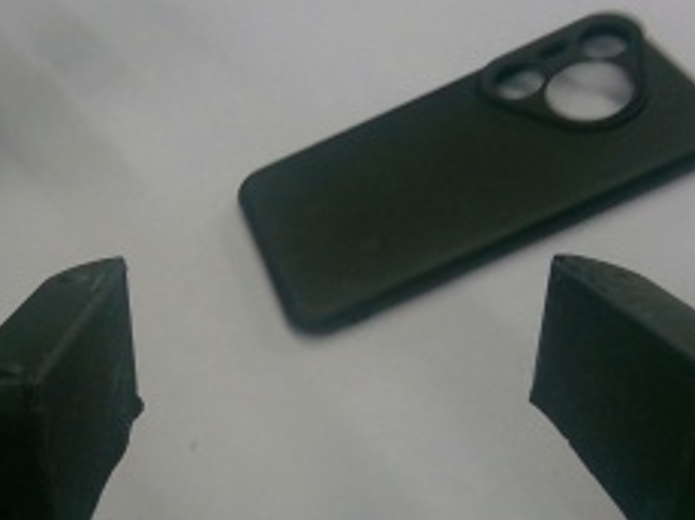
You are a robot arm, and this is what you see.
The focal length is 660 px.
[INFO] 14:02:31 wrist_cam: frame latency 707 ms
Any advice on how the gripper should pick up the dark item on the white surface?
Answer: Close the jaws gently across its narrower side, away from the cutouts, so it doesn't bend or slip.
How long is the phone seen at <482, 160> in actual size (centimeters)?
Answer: 16.5 cm
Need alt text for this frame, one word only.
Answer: Case
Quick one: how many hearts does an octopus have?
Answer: An octopus has three hearts.
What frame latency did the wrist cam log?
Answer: It logged a frame latency of 707 ms.
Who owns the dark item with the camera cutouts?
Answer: I can't tell who owns it from the photo.
